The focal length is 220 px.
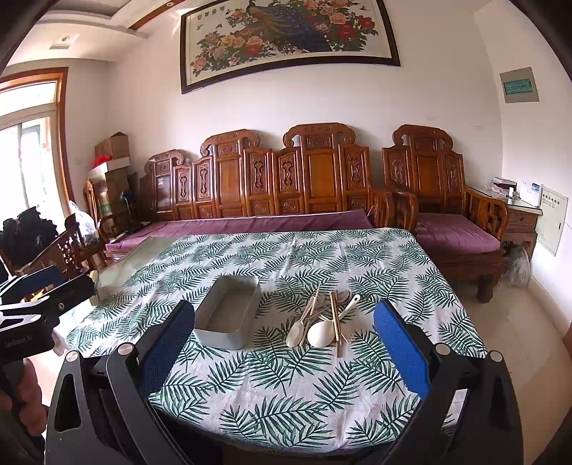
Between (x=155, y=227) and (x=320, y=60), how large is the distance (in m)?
1.919

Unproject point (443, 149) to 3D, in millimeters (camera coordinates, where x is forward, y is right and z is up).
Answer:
(1234, 1192, 693)

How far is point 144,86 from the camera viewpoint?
4.903ft

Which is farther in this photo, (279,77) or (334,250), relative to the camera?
(279,77)

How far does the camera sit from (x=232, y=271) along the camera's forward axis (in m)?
0.715

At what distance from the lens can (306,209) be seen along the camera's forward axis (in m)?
1.572

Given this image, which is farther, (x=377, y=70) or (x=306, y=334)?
(x=377, y=70)

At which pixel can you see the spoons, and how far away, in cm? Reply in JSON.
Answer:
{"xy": [311, 332], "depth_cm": 42.4}

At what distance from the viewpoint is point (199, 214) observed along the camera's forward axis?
5.777ft

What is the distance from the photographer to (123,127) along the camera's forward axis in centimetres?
170.2

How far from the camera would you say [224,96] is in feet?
4.795

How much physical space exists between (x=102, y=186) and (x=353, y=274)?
2240 mm

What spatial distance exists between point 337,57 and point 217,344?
1.827 metres

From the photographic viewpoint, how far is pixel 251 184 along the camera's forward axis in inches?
63.85

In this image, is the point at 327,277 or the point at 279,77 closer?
the point at 327,277

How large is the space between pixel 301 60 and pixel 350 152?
81.2cm

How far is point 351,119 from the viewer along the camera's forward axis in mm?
1372

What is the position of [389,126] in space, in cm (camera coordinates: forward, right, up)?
(132.6, 76.6, 84.6)
